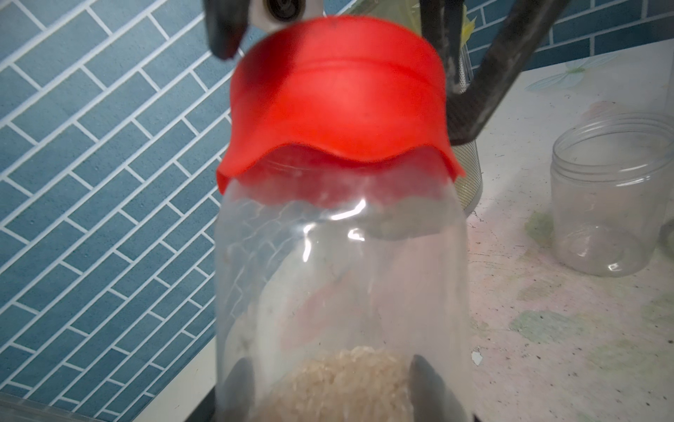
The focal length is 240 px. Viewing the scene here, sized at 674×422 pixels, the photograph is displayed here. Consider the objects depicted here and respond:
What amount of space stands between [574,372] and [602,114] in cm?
35.1

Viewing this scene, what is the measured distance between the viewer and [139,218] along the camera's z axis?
410mm

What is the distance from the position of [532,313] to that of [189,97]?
0.555 m

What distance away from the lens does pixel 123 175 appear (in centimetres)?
38.5

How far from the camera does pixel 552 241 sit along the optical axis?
247 mm

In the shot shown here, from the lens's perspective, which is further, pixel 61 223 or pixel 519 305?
pixel 61 223

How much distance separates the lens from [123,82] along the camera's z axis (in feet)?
1.181

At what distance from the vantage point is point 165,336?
1.569ft

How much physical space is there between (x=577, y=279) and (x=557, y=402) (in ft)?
0.364

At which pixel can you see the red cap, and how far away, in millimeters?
(339,106), 56 millimeters

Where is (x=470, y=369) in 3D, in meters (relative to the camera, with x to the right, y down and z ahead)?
(0.138, 0.130, 0.229)

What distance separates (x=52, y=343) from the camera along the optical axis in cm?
38.5

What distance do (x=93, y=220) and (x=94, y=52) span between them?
0.231 meters

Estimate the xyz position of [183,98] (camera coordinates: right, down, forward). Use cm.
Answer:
(-25.0, -20.4, 40.3)

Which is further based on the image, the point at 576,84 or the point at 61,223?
the point at 576,84

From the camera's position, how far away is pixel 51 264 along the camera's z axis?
1.193ft

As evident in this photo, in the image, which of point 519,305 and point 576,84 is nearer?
point 519,305

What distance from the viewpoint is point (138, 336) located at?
17.81 inches
